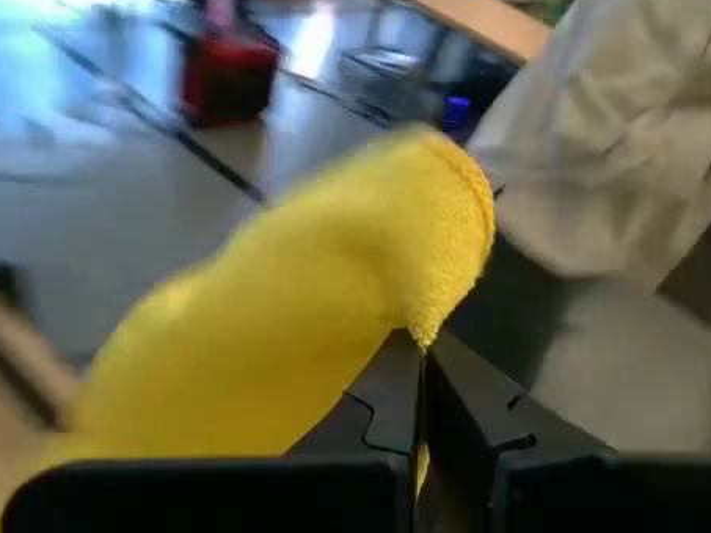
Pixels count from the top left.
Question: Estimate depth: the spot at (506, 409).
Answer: 7 cm.

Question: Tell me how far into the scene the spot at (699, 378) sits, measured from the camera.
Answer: 223 cm.

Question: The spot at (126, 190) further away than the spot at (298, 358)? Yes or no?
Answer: Yes.

